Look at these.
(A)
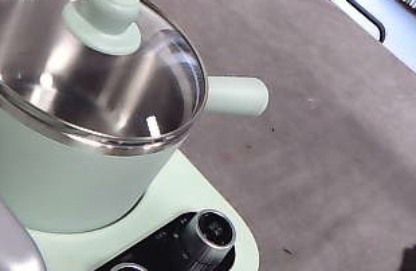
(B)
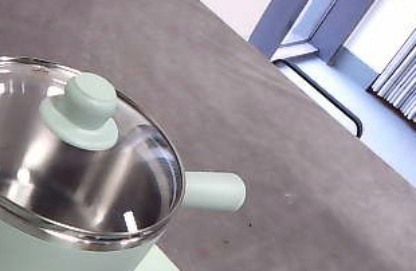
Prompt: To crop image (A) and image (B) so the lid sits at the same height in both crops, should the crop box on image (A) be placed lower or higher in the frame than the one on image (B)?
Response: higher

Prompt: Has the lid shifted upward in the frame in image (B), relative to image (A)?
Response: no

